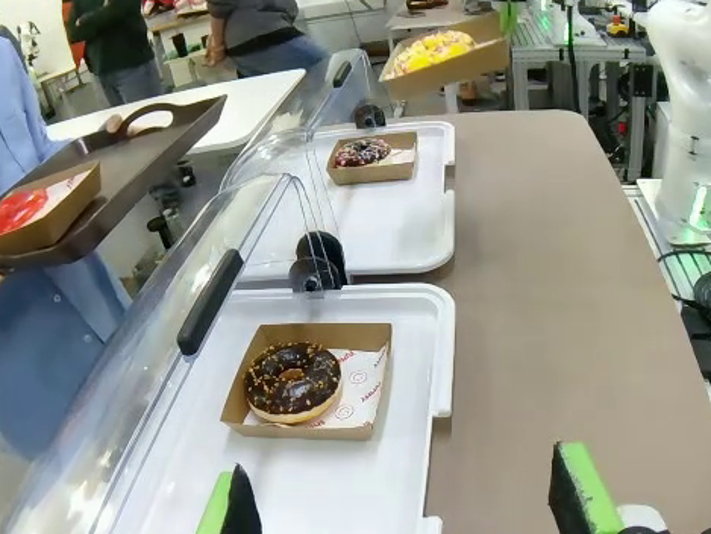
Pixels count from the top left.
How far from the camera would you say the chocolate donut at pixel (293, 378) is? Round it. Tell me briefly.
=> Roughly 51 centimeters from the viewpoint.
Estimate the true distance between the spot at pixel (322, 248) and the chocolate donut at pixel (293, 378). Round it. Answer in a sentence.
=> I'd say 16 centimeters.
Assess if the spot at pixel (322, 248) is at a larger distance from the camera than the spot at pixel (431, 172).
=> No
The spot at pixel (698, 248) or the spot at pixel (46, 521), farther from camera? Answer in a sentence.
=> My answer is the spot at pixel (698, 248).
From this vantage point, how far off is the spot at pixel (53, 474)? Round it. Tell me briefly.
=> Close to 28 centimeters.
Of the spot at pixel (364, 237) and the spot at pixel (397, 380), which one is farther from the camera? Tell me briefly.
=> Looks like the spot at pixel (364, 237).
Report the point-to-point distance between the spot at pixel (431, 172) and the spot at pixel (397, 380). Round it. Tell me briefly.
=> roughly 43 centimeters
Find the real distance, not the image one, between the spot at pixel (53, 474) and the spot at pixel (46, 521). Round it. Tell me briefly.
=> Best guess: 3 centimeters.
